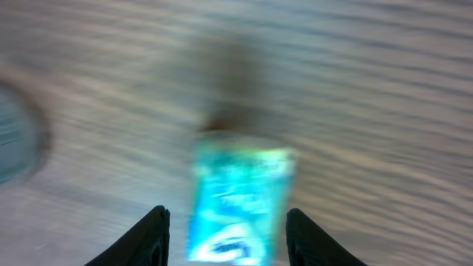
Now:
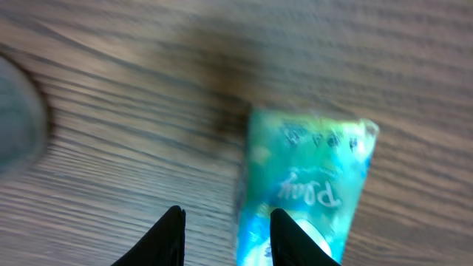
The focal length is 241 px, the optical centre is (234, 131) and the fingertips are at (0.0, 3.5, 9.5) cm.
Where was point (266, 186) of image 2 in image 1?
[212, 196]
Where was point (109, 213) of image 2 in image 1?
[93, 214]
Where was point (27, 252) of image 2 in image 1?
[26, 244]
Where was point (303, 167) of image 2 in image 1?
[240, 182]
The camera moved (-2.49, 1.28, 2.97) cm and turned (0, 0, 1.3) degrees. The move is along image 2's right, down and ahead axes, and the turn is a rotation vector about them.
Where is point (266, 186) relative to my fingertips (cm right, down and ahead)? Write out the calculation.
Match in image 1: (212, 196)
Lens distortion: small
Corrected for the turn = (212, 196) rotated by (0, 0, -1.3) degrees = (213, 196)
Parallax in x = 213 - 266 = -53 px
Pixels from centre = 213 - 234 = -21 px
Depth = (focal length * move right - pixels from centre * move ahead) / parallax = (241 * (-2.49) - (-21) * 2.97) / (-53) = (-600.09 - (-62.37)) / (-53) = -537.72 / (-53) = 10.1 cm
Right of the camera = (x - centre x) * depth / focal length = (266 - 234) * 10.1 / 241 = 1.3 cm
Down from the camera = (y - centre y) * depth / focal length = (186 - 131) * 10.1 / 241 = 2.3 cm
From the fingertips = (right, down, depth) - fingertips = (1.3, 2.3, 10.1) - (0.0, 3.5, 9.5) = (1.3, -1.2, 0.6) cm
Between the fingers? maybe
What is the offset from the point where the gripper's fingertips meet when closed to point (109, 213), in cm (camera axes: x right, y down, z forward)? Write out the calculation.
Match in image 1: (93, 214)
Lens distortion: small
Corrected for the turn = (93, 214) rotated by (0, 0, -1.3) degrees = (95, 217)
Parallax in x = 95 - 109 = -14 px
Pixels from centre = 95 - 234 = -139 px
Depth = (focal length * move right - pixels from centre * move ahead) / parallax = (241 * (-2.49) - (-139) * 2.97) / (-14) = (-600.09 - (-412.83)) / (-14) = -187.26 / (-14) = 13.4 cm
Right of the camera ~ -7.1 cm
Down from the camera ~ 4.6 cm
From the fingertips = (right, down, depth) - fingertips = (-7.1, 4.6, 13.4) - (0.0, 3.5, 9.5) = (-7.1, 1.1, 3.9) cm
Between the fingers? no
